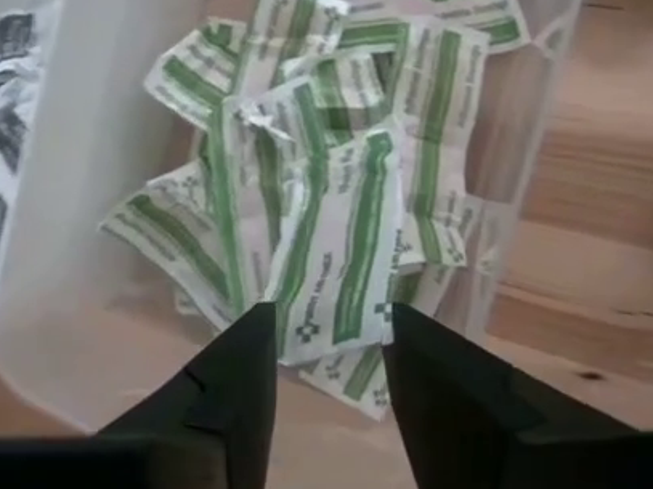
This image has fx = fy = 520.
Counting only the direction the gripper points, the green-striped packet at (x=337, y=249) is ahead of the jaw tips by 5 cm.
